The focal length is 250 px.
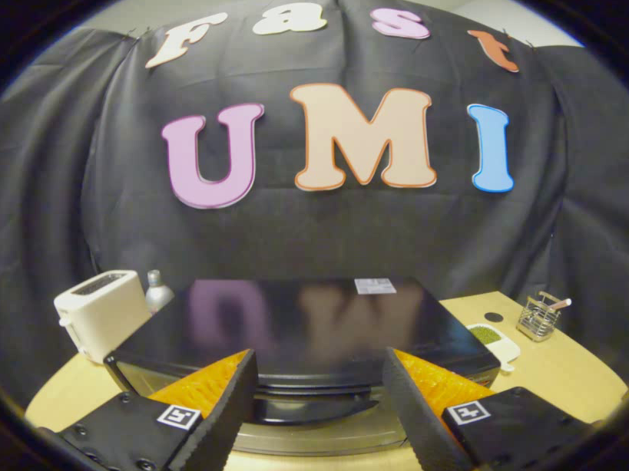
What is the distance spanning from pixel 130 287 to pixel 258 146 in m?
0.476

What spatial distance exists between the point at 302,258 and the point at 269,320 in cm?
41.7

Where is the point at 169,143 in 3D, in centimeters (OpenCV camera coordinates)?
(-41.1, -30.7, 58.5)

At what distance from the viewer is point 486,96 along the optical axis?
0.520 m

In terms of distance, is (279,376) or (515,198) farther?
(515,198)

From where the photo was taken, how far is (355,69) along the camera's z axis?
52.2 cm

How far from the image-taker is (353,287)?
30.0 cm

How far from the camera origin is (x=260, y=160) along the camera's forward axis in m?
0.580

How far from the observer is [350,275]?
64.5cm

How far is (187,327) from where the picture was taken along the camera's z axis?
20.2 cm

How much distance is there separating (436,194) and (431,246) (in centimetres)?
16.1

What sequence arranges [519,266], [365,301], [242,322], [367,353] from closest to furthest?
[367,353] → [242,322] → [365,301] → [519,266]

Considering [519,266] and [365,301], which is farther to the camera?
[519,266]

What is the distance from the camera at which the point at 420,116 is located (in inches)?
21.28

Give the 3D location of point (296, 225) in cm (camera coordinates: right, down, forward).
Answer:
(-4.6, -2.8, 62.0)

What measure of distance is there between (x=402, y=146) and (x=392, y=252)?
31.2cm

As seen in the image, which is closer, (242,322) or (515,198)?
(242,322)

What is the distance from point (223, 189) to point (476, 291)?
2.648 ft

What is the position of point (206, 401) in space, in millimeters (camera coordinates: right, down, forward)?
(-46, 76, 74)

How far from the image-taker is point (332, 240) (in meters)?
0.626

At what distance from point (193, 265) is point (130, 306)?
26.0 cm

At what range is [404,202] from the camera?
0.598m

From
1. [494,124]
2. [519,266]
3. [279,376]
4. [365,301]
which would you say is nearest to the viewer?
[279,376]
